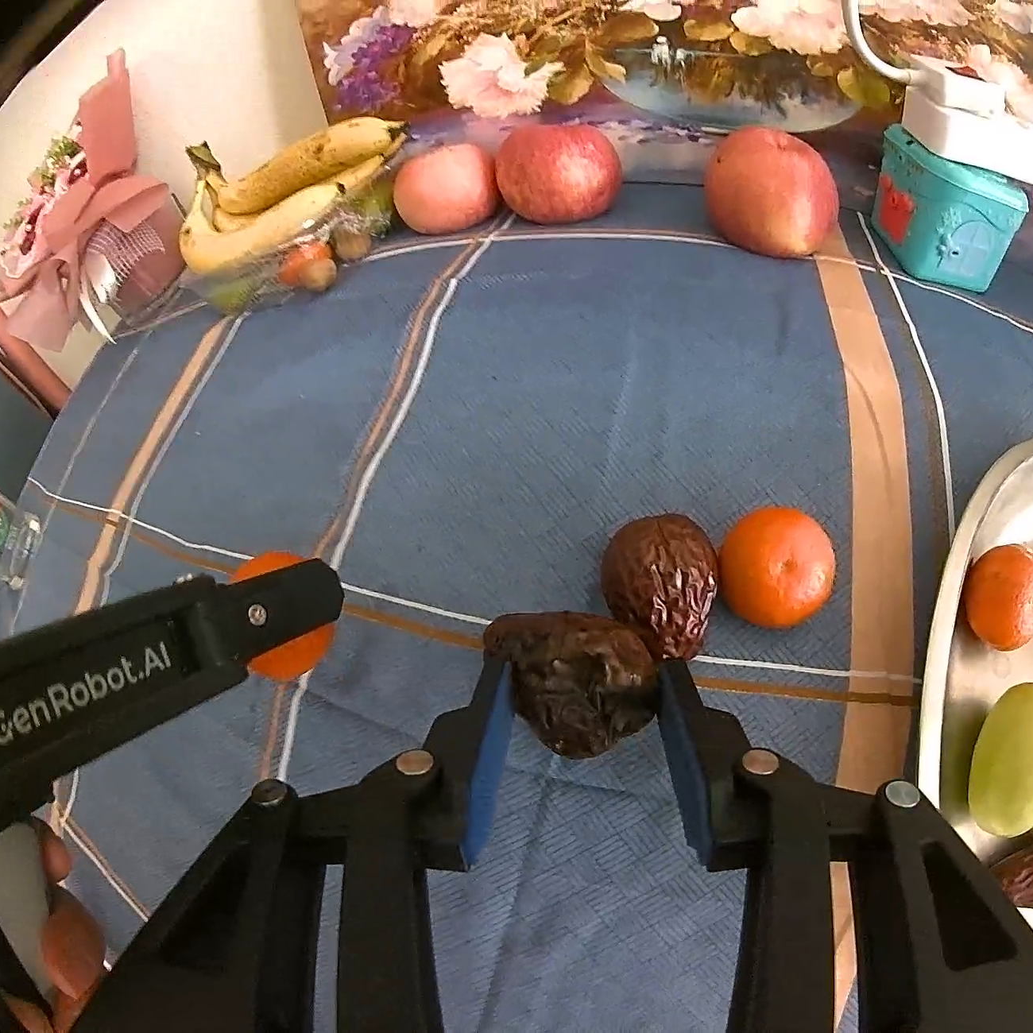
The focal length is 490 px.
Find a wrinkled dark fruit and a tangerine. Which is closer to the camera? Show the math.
Wrinkled dark fruit: at (584, 675), depth ~ 10.2 cm
Tangerine: at (774, 557), depth ~ 12.7 cm
Depths: 10.2 < 12.7
Closer: wrinkled dark fruit
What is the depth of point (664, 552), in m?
0.132
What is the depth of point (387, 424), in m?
0.199
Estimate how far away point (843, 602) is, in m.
0.144
